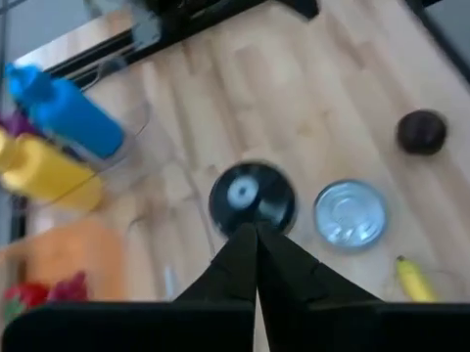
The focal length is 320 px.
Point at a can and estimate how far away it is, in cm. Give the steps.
Position in the image: (349, 206)
Edge pixels: (314, 214), (386, 214)
Apparent size = 386 − 314 = 72 px
Physical size ≈ 8.1 cm
Distance = focal length × physical size / apparent size = 320 × 8.1 / 72 = 36.0 cm
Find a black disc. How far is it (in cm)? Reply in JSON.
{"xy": [251, 197], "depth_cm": 21.7}
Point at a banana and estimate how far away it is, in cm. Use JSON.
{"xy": [414, 283], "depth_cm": 33.7}
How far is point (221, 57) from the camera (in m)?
0.564
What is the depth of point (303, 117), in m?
0.475
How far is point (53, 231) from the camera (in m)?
0.456
